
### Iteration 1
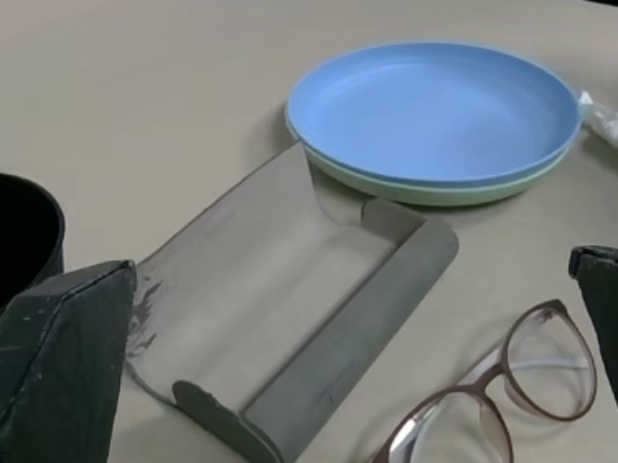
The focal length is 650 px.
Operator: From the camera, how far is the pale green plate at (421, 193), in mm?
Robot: 371

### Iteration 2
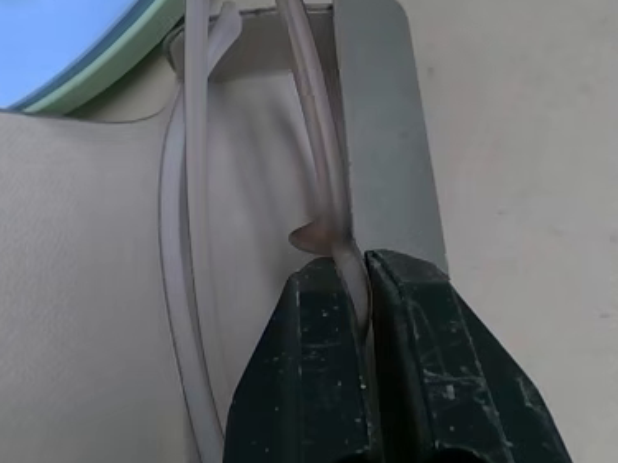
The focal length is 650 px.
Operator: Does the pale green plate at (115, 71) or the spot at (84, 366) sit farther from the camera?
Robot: pale green plate at (115, 71)

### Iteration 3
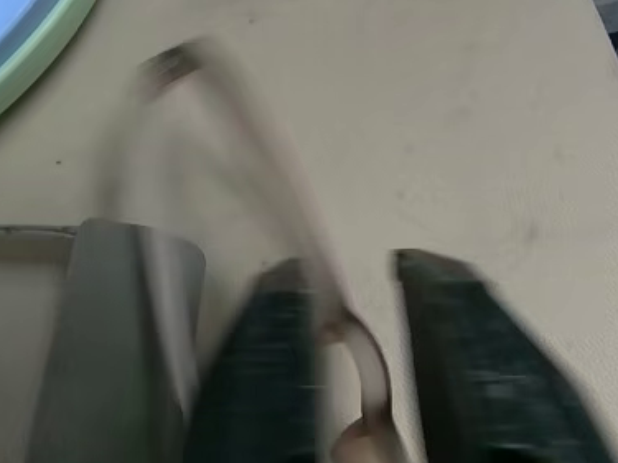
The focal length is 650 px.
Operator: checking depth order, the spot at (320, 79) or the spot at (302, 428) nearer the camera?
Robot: spot at (302, 428)
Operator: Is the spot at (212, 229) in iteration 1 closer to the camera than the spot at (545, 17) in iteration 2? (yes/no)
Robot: No.

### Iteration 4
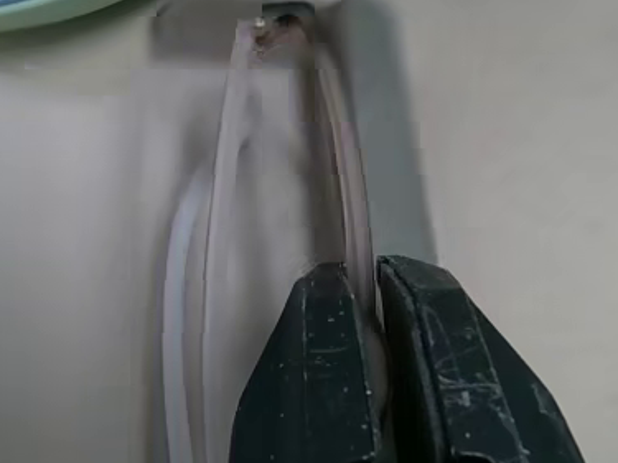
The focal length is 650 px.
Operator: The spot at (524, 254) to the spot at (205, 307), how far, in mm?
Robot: 70
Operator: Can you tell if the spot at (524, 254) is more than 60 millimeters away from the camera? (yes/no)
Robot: Yes.
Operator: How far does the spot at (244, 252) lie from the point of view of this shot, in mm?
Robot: 121
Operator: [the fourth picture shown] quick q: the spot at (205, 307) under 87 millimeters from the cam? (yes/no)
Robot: No.
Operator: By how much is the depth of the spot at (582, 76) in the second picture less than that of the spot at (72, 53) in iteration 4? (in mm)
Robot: 38
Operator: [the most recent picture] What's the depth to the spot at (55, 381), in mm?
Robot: 131
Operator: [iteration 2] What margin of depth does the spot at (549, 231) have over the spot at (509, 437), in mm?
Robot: 69
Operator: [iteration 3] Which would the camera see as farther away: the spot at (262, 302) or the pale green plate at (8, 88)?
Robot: pale green plate at (8, 88)
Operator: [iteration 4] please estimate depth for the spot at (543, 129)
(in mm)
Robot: 151
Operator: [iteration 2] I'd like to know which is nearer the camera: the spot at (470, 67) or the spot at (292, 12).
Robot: spot at (292, 12)
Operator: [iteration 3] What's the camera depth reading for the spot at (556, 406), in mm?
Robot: 69
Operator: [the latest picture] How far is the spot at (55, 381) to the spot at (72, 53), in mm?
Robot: 94
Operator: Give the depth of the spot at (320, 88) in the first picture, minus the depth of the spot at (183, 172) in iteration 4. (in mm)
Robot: 323
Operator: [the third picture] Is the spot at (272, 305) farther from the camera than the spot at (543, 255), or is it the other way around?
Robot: spot at (543, 255)
